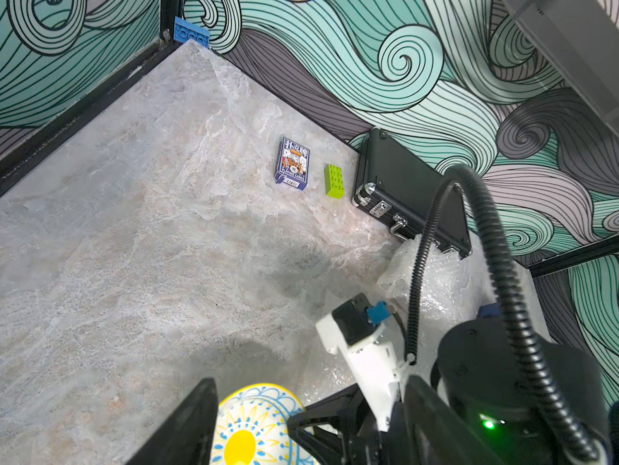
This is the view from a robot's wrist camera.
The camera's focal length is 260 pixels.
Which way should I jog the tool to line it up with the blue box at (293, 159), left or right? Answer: The answer is left.
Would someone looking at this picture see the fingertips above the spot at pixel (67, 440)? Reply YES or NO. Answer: YES.
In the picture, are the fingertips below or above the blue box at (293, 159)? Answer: The fingertips appear below the blue box at (293, 159) in the picture.
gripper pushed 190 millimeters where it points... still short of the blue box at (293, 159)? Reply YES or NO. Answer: YES
